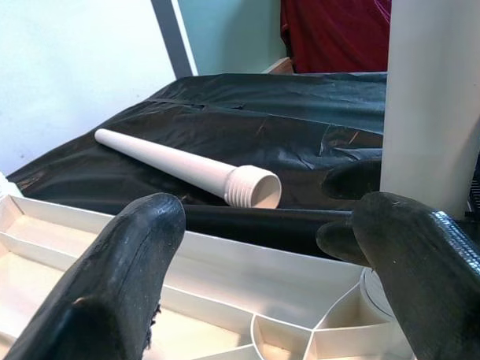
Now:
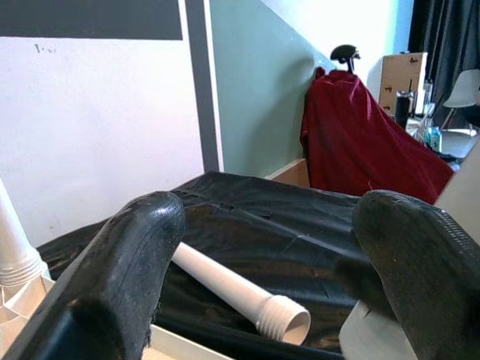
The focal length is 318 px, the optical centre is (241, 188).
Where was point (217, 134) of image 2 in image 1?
[183, 36]
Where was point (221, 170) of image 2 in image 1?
[195, 75]
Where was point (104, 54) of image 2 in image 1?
out of view
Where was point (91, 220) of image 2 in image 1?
[61, 141]
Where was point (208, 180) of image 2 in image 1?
[178, 86]
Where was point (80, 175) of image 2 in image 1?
[36, 96]
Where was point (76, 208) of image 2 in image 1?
[42, 133]
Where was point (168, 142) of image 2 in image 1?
[127, 51]
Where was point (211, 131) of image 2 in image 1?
[175, 33]
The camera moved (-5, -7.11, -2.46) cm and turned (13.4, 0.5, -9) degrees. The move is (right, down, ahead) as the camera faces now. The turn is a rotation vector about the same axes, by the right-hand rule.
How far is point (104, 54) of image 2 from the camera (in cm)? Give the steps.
Same point in image 1: out of view, so can't triangulate
Depth by eye ≈ 71.6 cm
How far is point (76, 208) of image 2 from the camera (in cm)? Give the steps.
Same point in image 1: (42, 133)
Lens distortion: small
Corrected for the turn = (42, 133) rotated by (-13.4, -0.5, 9) degrees = (48, 177)
Parallax in y = 177 - 208 = -31 px
Pixels from centre = 177 - 188 = -11 px
Depth = (focal length · move down - pixels from centre · move ahead) / parallax = (318 · (-7.11) - (-11) · (-2.46)) / (-31) = (-2260.98 - 27.06) / (-31) = -2288.04 / (-31) = 73.8 cm
